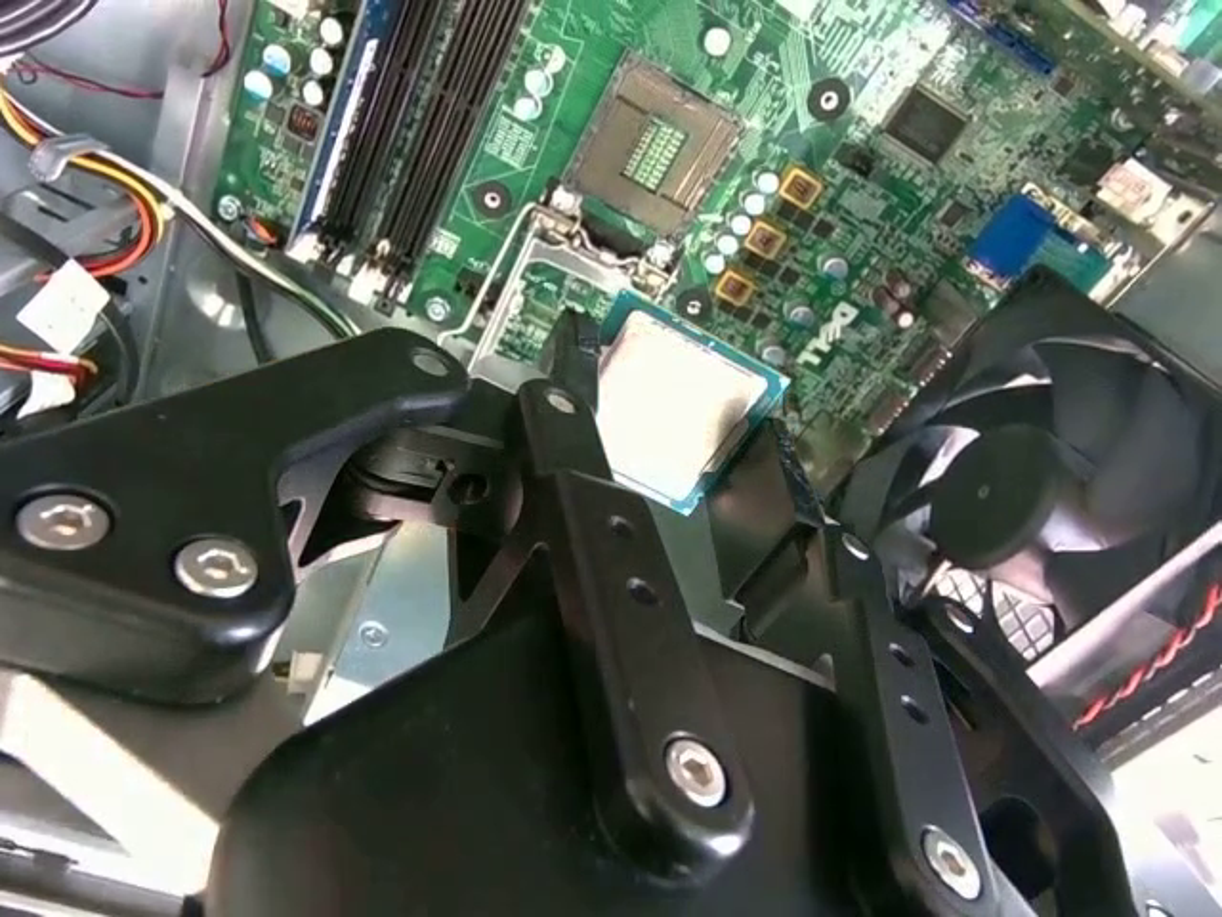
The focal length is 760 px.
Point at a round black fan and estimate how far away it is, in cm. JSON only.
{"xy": [1041, 480], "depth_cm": 16.7}
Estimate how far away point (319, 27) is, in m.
0.208
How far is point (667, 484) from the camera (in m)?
0.159
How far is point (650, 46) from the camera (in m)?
0.215
